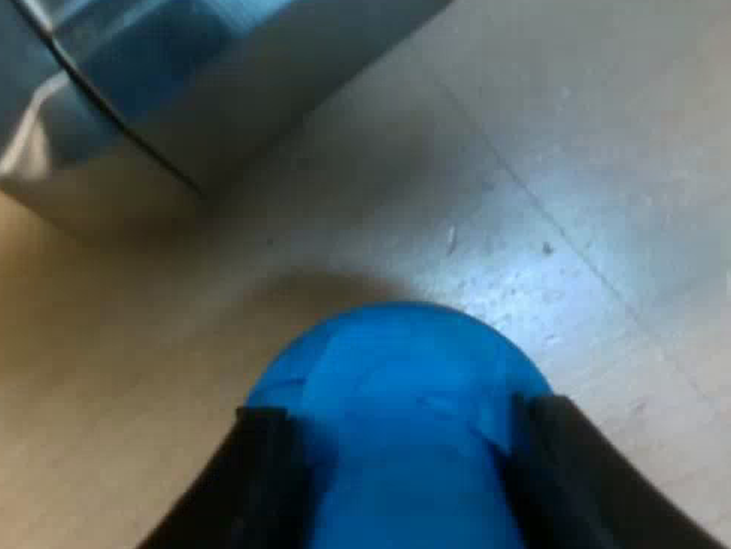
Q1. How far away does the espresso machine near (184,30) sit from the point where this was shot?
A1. 12.3 centimeters

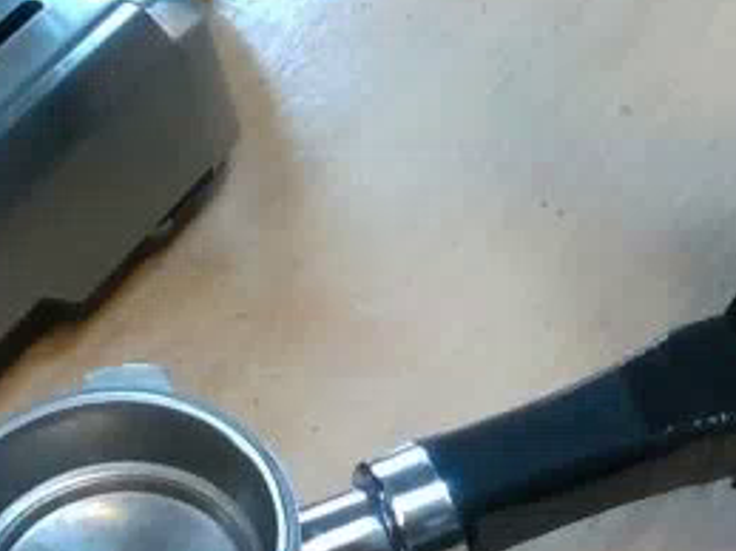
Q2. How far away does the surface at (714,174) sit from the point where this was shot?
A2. 47.5 centimeters

